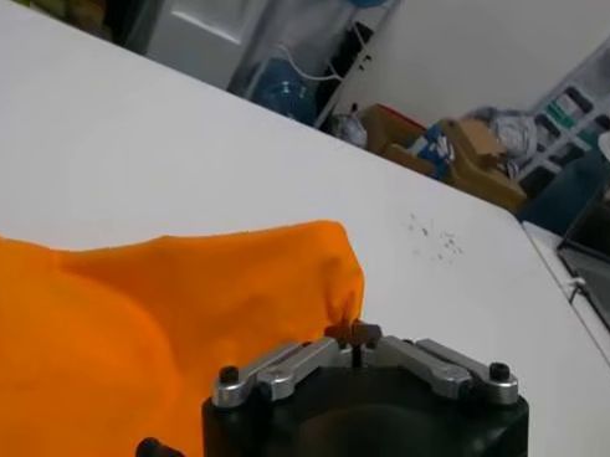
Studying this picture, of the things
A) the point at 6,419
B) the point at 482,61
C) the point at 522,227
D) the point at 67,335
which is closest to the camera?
the point at 6,419

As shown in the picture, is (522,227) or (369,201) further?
(522,227)

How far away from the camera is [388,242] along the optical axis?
51.1 cm

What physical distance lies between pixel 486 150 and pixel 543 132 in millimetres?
548

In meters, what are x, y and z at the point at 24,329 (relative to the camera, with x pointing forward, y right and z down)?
(0.263, -0.174, 0.063)

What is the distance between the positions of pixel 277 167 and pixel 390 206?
0.590 feet

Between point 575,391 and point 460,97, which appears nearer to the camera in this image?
point 575,391

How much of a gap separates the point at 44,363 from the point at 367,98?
2094 mm

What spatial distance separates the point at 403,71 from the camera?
2.054 meters

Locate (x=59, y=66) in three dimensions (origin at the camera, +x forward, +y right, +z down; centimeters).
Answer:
(40.5, -23.5, -15.5)

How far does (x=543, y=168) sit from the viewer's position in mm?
2320

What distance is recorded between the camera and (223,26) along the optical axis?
1.426 m

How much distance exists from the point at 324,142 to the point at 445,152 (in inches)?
62.46

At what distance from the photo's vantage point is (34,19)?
0.430 metres

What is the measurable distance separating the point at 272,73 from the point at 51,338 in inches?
64.00

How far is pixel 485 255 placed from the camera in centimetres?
63.7

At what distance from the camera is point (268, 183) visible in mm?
460

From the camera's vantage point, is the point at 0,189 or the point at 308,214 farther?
the point at 308,214

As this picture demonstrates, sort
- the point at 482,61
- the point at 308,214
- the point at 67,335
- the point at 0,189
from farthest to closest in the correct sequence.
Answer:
the point at 482,61
the point at 308,214
the point at 0,189
the point at 67,335

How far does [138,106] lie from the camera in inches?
16.88

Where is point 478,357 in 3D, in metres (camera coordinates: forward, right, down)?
(0.458, 0.202, 0.149)

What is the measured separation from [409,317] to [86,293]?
31.0cm

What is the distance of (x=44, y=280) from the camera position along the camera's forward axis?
0.877ft
